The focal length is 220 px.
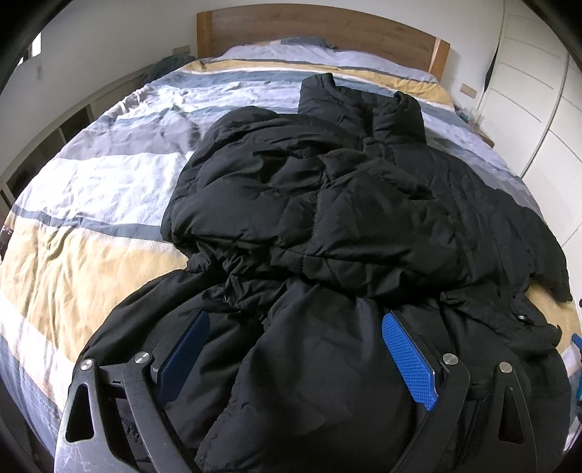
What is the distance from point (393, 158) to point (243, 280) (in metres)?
0.296

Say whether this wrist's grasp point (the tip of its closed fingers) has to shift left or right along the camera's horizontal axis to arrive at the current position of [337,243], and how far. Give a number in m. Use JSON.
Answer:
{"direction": "right", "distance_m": 0.028}

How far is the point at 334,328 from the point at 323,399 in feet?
0.155

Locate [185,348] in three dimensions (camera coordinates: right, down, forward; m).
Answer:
(-0.046, 0.042, 0.079)

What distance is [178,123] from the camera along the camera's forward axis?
418 mm

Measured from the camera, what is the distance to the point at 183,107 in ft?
1.680

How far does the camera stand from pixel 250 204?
0.162m

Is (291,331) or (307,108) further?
(307,108)

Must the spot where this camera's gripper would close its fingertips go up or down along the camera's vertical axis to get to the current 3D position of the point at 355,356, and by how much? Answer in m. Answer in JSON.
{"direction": "down", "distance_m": 0.025}

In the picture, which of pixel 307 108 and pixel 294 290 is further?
pixel 307 108

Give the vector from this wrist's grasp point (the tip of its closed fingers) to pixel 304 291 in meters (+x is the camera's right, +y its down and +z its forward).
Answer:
(0.006, -0.004, 0.026)

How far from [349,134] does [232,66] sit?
1125 mm

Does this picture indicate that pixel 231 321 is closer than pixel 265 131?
Yes

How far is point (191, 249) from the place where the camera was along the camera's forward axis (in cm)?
19.5

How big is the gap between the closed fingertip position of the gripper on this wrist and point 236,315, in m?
0.046

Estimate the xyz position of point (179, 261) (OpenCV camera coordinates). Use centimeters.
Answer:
(-12.5, 1.4, 21.6)

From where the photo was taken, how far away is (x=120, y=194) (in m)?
0.271

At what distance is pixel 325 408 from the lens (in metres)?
0.087

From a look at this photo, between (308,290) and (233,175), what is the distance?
0.116 m

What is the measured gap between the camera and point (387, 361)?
0.106 meters

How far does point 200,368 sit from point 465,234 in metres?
0.255

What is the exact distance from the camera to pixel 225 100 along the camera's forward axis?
1.771ft

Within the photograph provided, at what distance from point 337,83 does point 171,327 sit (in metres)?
1.017

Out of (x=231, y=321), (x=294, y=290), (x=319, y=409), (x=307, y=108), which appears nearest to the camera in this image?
(x=319, y=409)

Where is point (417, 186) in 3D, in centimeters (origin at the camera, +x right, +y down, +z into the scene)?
(12.6, -6.4, 20.1)

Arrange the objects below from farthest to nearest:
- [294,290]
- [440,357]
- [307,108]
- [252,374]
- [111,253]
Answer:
[307,108], [111,253], [294,290], [252,374], [440,357]

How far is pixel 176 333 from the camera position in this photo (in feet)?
0.266
